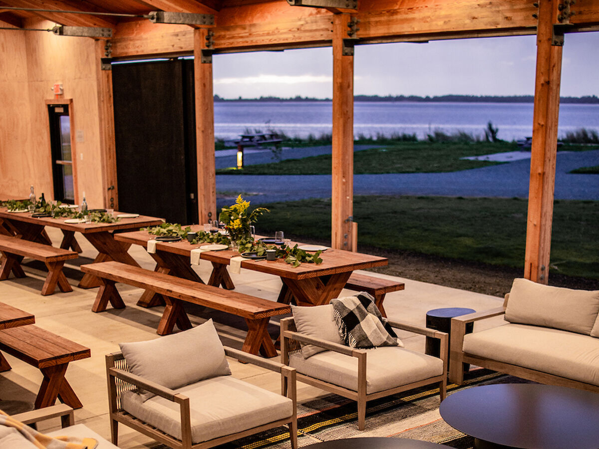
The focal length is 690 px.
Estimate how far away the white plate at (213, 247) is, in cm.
656.2
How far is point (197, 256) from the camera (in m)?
6.37
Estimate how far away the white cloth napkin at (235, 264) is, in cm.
600.8
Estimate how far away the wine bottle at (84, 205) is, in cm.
880.5
